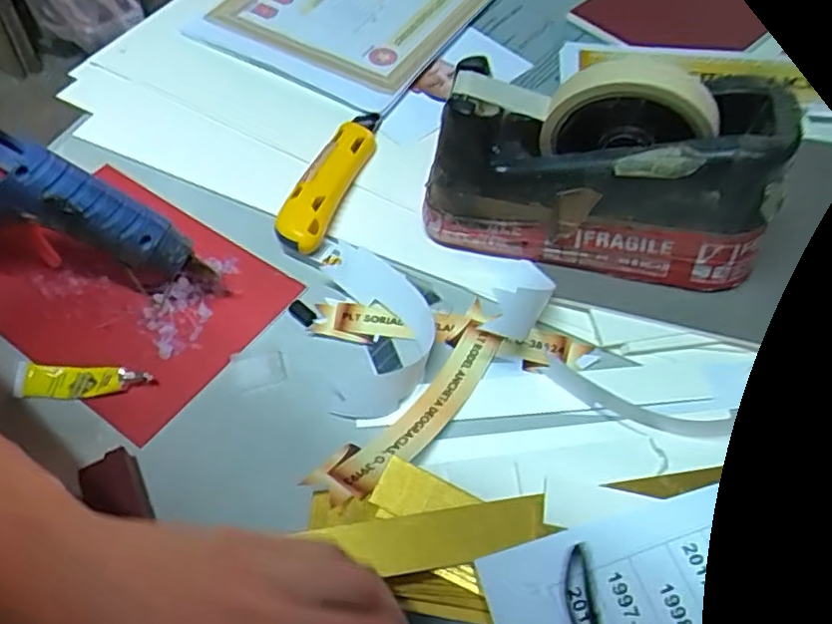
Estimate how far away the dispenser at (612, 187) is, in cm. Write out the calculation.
Edges: (437, 136), (781, 194)
True size across the line of sight ≈ 20.9 cm
Size in the image = sqrt((781 - 437)^2 + (194 - 136)^2) = 349 px
Focal length ≈ 660 px
Depth = focal length * true size / size in the image = 660 * 20.9 / 349 = 39.5 cm
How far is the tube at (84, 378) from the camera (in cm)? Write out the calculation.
Edges: (16, 374), (155, 381)
True size across the line of sight ≈ 8.0 cm
Size in the image = sqrt((155 - 16)^2 + (381 - 374)^2) = 139 px
Depth = focal length * true size / size in the image = 660 * 8.0 / 139 = 38.0 cm
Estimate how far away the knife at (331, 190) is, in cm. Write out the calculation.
Edges: (376, 113), (296, 251)
True size across the line of sight ≈ 11.4 cm
Size in the image = sqrt((376 - 296)^2 + (251 - 113)^2) = 160 px
Depth = focal length * true size / size in the image = 660 * 11.4 / 160 = 47.0 cm
